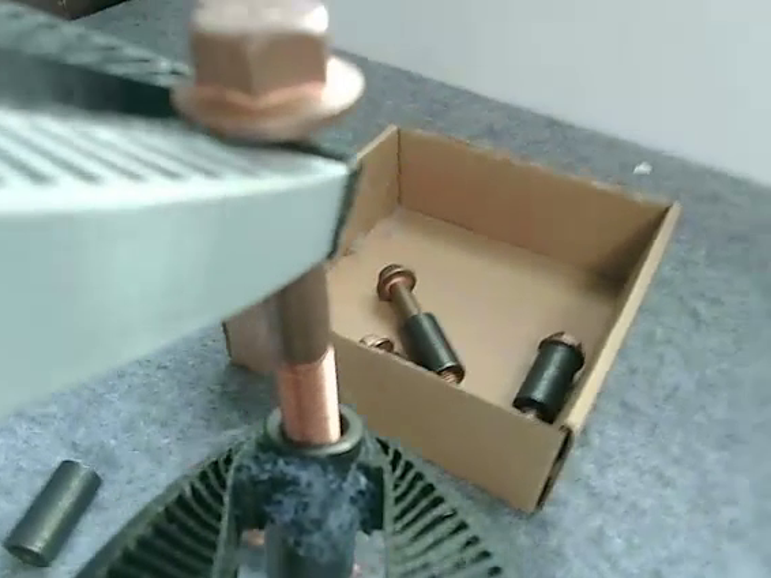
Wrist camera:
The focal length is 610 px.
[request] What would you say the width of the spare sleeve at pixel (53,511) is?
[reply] 0.019 m.
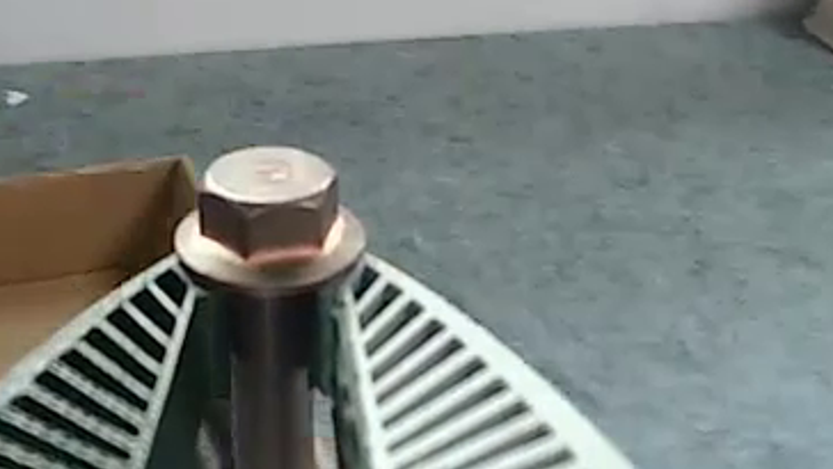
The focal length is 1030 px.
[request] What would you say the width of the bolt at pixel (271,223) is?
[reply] 0.015 m.
